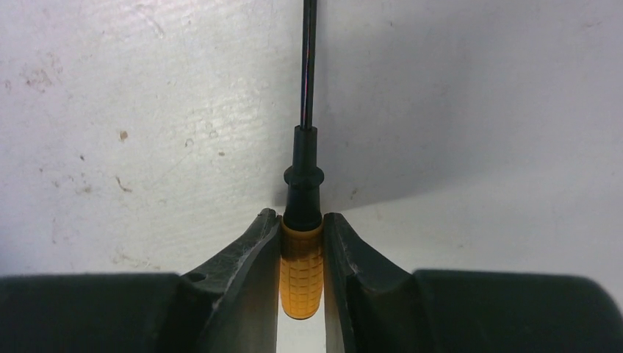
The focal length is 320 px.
Prompt: Tell me how far into the scene the screwdriver at 302,272 sits, measured from the camera. Give it in cm. Not visible? Then just say skip.
Response: 13.3

Prompt: distance between point 141,115 and point 472,227 (cm)?
Response: 16.3

Prompt: Length of the straight line joining point 358,184 and point 357,199 (cm)?
Response: 0.9

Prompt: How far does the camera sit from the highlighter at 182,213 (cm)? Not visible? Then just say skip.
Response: skip

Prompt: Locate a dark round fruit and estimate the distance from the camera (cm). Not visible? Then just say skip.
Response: skip

